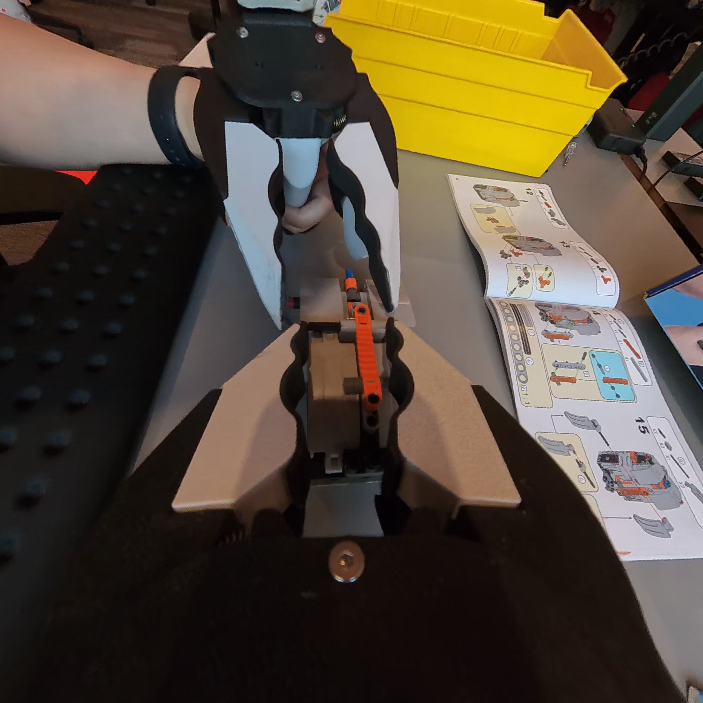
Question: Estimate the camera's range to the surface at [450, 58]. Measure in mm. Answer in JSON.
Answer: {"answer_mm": 278}

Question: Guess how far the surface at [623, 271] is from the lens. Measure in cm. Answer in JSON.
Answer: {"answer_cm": 30.6}

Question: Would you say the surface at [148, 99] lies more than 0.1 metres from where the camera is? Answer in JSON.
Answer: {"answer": true}

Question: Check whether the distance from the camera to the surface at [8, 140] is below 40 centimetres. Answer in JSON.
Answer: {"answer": true}

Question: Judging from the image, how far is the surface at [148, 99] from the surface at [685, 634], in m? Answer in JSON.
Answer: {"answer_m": 0.459}

